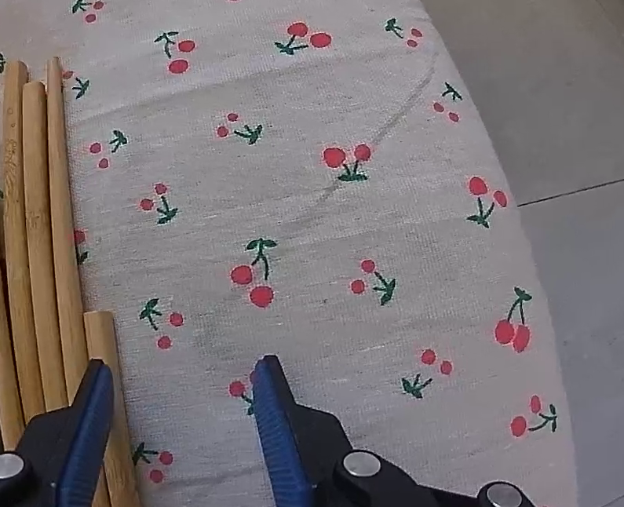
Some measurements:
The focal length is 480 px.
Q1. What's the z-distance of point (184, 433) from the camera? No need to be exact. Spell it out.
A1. Five inches

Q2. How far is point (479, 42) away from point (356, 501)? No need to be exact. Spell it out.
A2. Nineteen inches

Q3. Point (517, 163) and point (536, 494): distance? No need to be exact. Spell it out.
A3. Fourteen inches

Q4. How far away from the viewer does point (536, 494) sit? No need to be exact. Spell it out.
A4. Five inches

